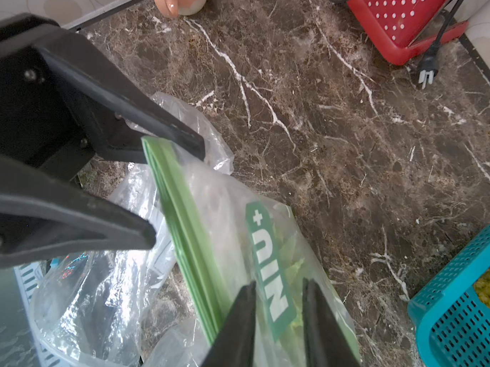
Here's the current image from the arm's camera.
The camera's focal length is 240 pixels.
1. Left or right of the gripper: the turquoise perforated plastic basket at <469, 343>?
right
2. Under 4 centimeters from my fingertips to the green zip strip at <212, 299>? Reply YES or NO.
YES
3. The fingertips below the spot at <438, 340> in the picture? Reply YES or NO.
NO
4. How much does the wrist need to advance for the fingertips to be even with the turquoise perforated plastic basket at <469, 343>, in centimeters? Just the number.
14.4
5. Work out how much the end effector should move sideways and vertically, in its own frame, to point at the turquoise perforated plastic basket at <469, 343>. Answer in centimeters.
28.1 right; 29.7 down
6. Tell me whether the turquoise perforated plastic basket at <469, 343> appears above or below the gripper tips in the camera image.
below
